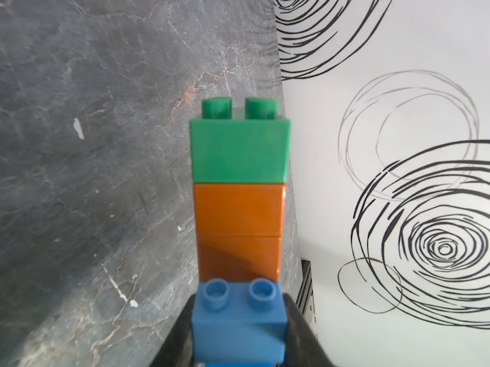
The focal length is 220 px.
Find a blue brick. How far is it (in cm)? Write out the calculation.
Position in the image: (239, 317)
Edges: (191, 321), (286, 321)
Size in the image = 286 - 191 = 95 px
True size ≈ 3.1 cm
Distance = focal length · true size / size in the image = 220 · 3.1 / 95 = 7.2 cm
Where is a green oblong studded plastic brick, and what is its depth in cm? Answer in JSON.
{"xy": [217, 106], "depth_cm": 7.1}
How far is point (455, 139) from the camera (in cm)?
34.6
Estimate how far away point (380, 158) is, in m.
0.394
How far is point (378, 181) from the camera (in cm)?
40.4
